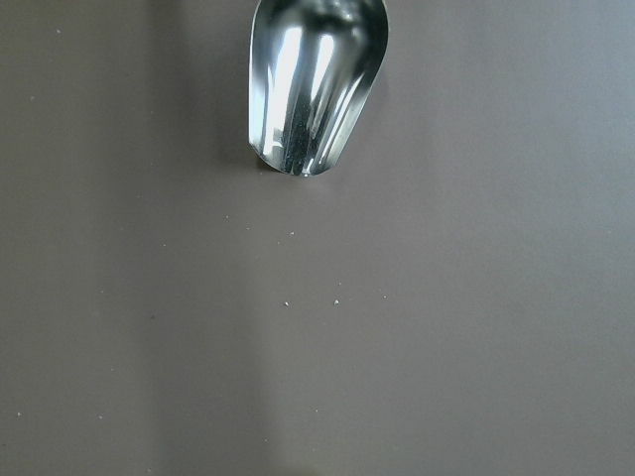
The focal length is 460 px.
Prompt: is the spot at pixel (178, 72) closer than 0.2 meters to the camera
Response: No.

Prompt: Along the viewing direction, how far away is the spot at pixel (153, 238) (meters)? Leave out the unit.
Response: 0.361

Prompt: Need depth of the spot at pixel (236, 221) from the camera. Measure in meters. Leave out the unit.
Response: 0.361

Prompt: From the camera, how far is the spot at pixel (451, 48) (meters)? Leave out the unit.
Response: 0.360

Prompt: how far is the spot at pixel (153, 238) from the spot at pixel (363, 307) in real life
Measure in meters. Leave out the unit.
Response: 0.174

Prompt: 0.2 meters: is the spot at pixel (194, 223) farther than that from the camera?
Response: Yes.

